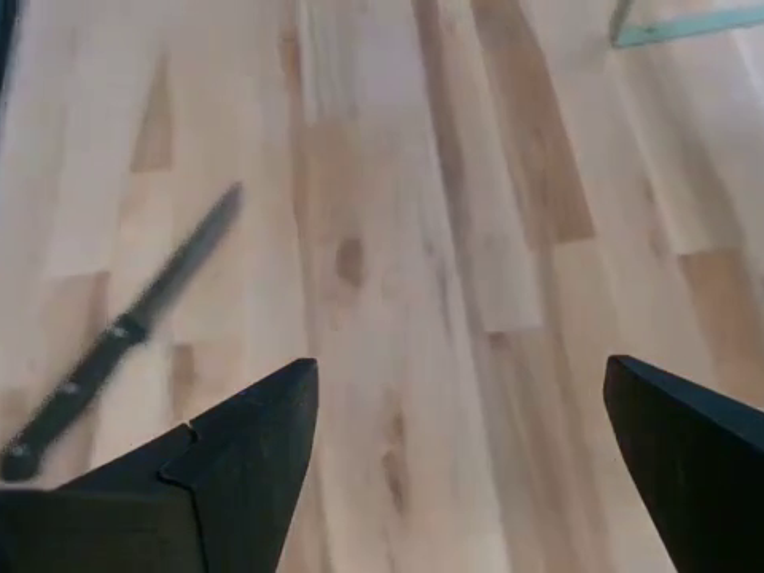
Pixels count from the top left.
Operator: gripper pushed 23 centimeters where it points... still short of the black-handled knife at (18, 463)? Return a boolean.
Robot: False
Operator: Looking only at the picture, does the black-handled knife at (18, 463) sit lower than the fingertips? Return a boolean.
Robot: True
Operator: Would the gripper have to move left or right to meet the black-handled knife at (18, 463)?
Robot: left
